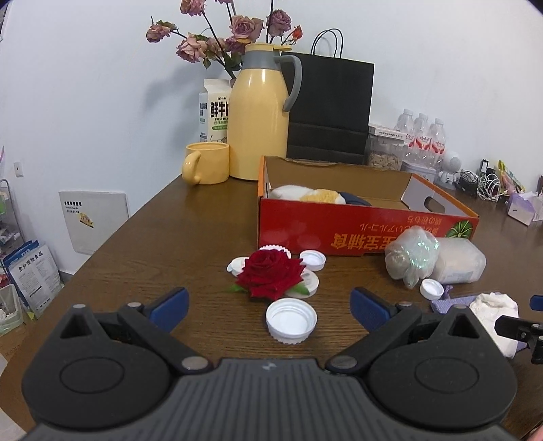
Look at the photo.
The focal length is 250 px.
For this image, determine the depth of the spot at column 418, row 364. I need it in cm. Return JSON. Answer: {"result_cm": 5.2}
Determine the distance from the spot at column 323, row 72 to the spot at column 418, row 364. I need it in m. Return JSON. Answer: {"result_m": 0.690}
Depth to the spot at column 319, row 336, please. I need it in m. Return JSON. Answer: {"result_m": 0.197}
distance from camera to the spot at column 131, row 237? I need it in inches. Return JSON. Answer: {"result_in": 12.4}
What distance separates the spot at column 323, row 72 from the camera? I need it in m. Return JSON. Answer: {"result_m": 0.569}
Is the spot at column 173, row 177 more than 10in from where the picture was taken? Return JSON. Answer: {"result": true}
